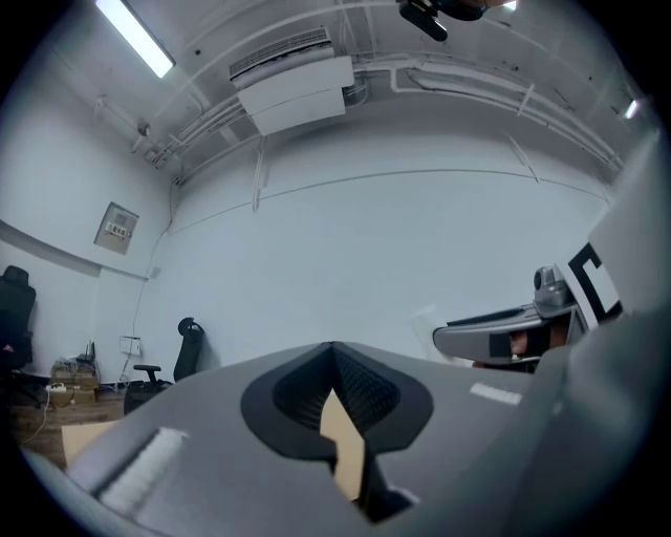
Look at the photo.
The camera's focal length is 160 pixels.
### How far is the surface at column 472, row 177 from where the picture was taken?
1.027m

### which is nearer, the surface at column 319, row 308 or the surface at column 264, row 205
the surface at column 319, row 308

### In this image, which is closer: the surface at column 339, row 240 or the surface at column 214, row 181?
the surface at column 339, row 240

